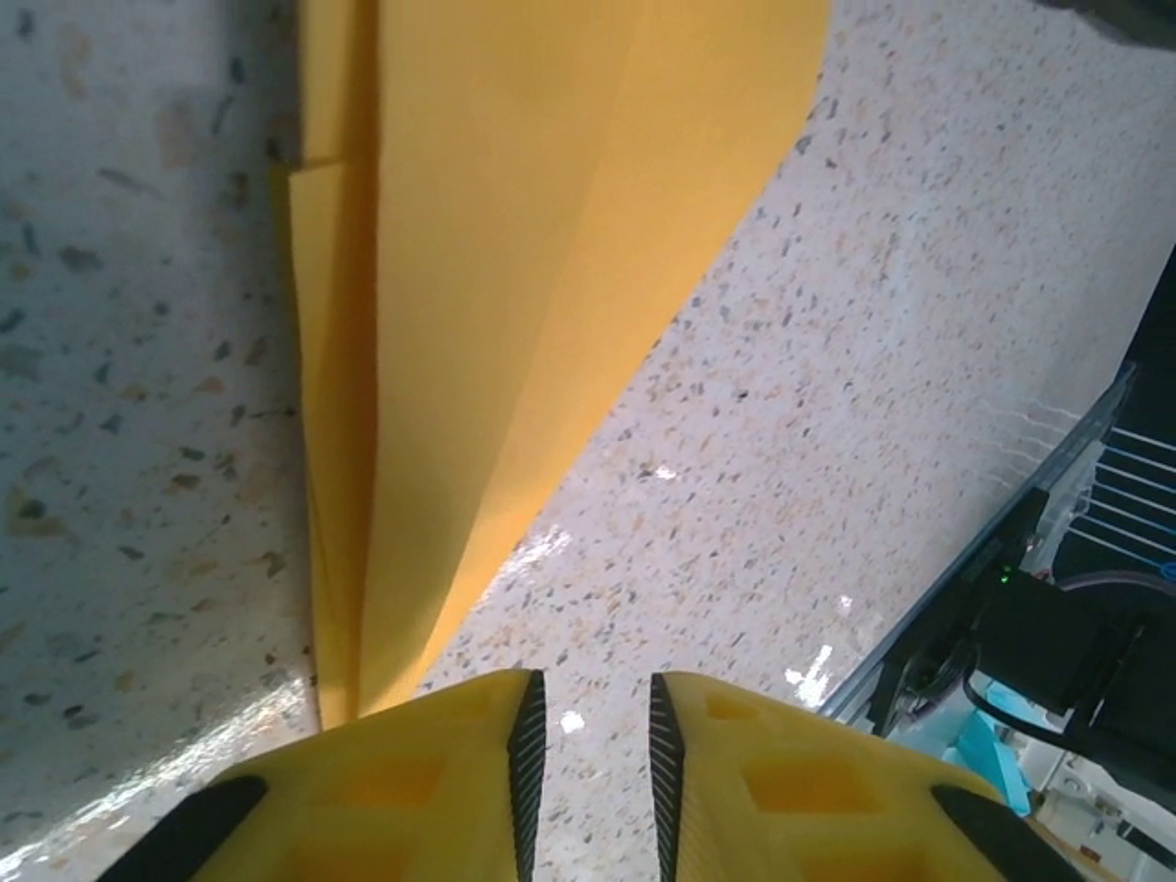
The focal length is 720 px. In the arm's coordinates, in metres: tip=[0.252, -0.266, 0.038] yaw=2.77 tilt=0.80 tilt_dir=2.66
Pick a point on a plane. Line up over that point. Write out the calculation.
Plane: pixel (498, 276)
Going straight down, the gripper lands at: (467, 594)
Gap right in the picture ≈ 0.009 m
Gap up in the picture ≈ 0.049 m
Picture right, in the arm's axes = (cos(yaw), sin(yaw)) = (cos(2.77), sin(2.77)) = (-0.932, 0.363)
Picture up, in the arm's axes = (-sin(yaw), cos(yaw)) = (-0.363, -0.932)
Move = gap right * picture right + gap up * picture up = 0.009 * (-0.932, 0.363) + 0.049 * (-0.363, -0.932) = (-0.026, -0.042) m
New position = tip + move = (0.252, -0.266) + (-0.026, -0.042) = (0.226, -0.308) m
Distance to move = sqrt((-0.026)^2 + (-0.042)^2) = 0.049 m
Already lined up (within 0.02 m)? 0.049 >= 0.02, so no
